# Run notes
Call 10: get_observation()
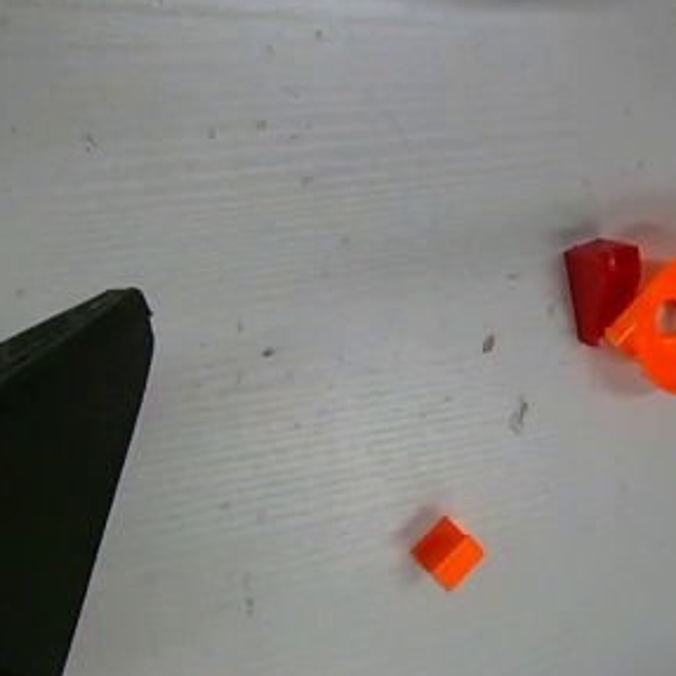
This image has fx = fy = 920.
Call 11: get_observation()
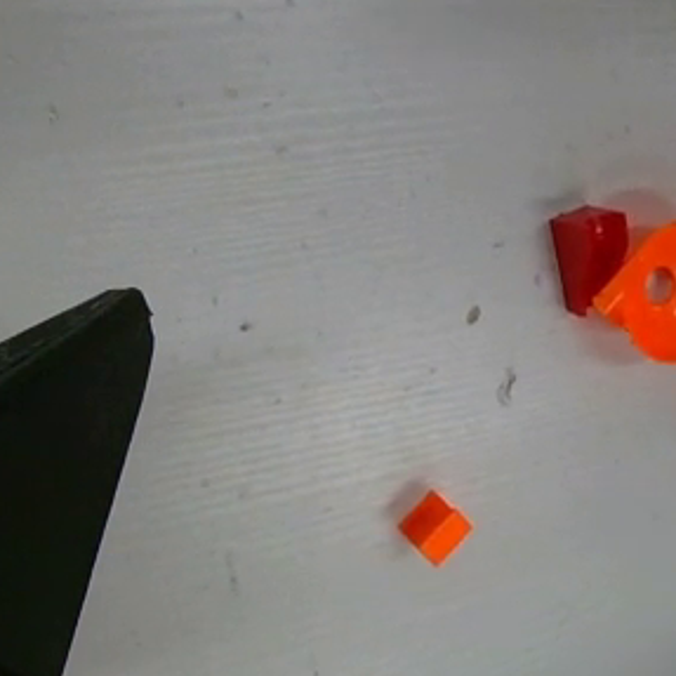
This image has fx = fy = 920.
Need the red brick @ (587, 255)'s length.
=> 1.3 in
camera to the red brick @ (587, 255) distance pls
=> 11.2 in
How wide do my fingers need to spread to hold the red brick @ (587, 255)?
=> 0.8 in
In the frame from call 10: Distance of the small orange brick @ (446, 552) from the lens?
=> 10.9 in
